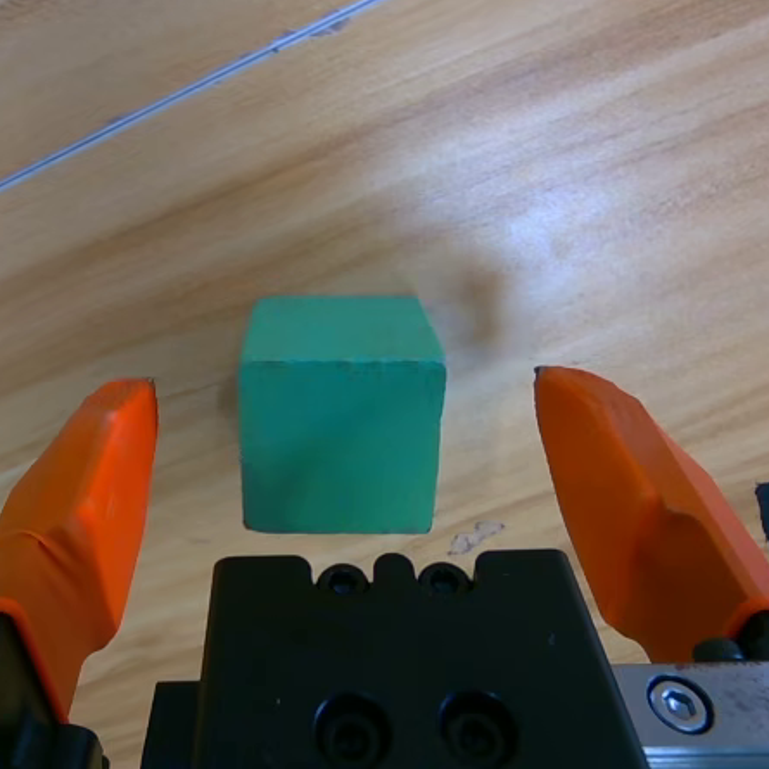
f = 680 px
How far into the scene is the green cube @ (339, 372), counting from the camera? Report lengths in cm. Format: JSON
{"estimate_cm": 13.0}
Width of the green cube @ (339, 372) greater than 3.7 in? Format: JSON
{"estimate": false}
